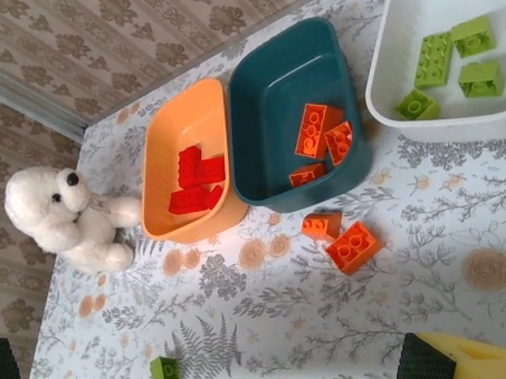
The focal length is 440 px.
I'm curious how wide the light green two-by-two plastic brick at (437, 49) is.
3.2cm.
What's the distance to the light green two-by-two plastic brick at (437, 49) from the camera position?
47.3cm.
